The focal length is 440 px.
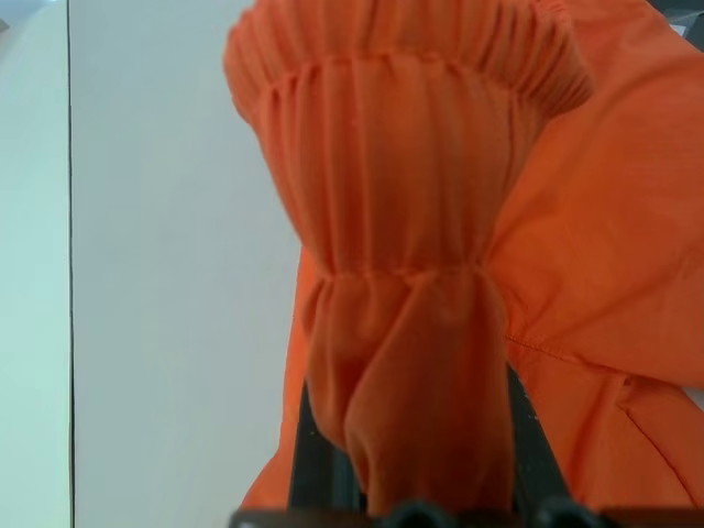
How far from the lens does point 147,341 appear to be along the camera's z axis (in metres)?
0.278

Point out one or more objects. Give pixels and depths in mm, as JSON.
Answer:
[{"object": "shorts", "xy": [407, 276], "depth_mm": 69}]

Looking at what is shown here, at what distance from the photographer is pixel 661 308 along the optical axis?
0.596 ft

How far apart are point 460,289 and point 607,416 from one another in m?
0.147

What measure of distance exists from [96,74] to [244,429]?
17.01 inches

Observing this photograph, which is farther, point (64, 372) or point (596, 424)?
point (64, 372)

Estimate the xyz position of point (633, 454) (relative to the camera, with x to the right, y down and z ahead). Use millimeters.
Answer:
(109, 75, 166)

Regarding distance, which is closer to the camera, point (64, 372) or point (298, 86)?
point (298, 86)

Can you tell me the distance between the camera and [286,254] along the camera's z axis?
0.876 feet

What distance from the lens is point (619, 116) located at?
0.715 feet

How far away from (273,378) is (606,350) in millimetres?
161

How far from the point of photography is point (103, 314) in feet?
1.003

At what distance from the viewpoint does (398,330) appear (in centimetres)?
6.7

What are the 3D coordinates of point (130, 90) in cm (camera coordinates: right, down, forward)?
(-21.8, -16.8, 42.6)

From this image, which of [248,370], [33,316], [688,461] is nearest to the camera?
[688,461]

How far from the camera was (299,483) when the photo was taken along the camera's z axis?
0.064 metres

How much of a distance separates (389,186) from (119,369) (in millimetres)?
275

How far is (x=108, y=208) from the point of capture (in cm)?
35.7
